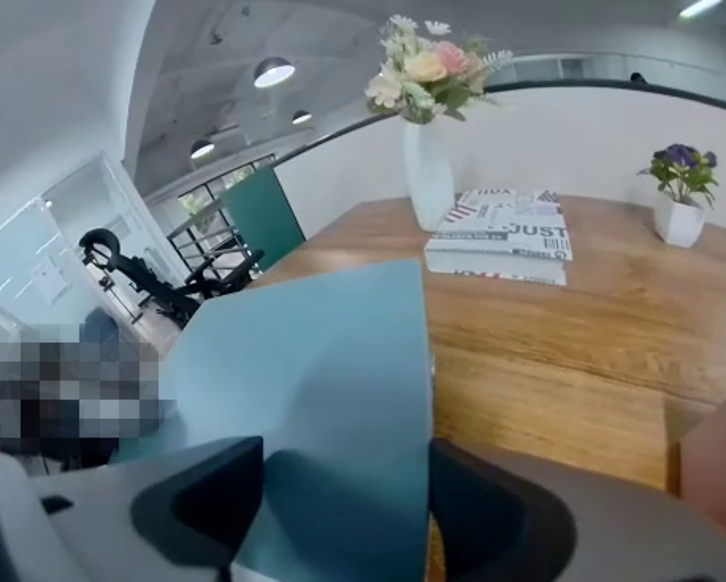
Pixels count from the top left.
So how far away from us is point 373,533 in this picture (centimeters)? I'd estimate 5.5 centimeters.
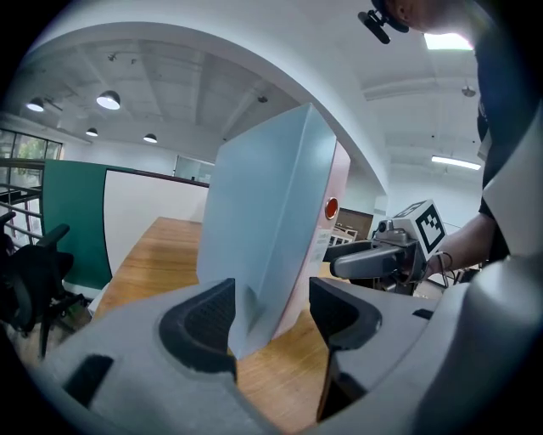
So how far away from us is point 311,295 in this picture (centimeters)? I'd estimate 8.2 centimeters.
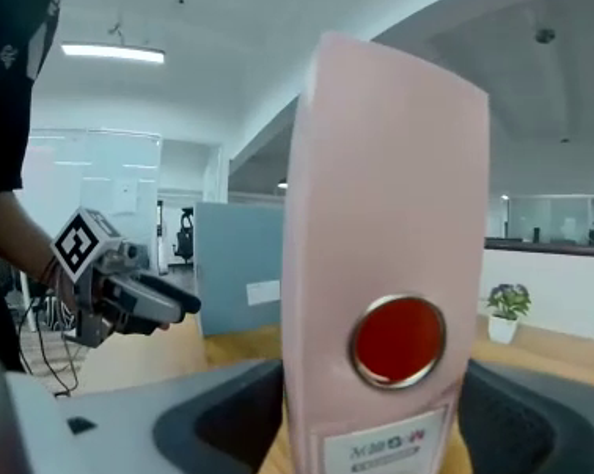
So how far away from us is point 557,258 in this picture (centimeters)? I'd estimate 38.5 centimeters.
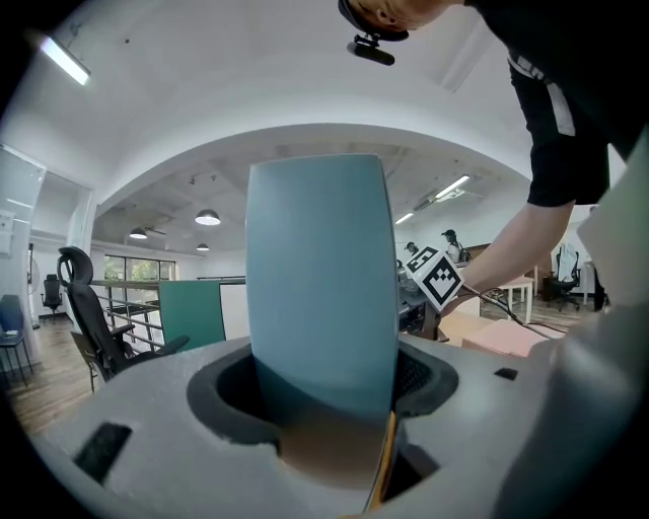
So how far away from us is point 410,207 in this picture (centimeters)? I'd estimate 505.6 centimeters.
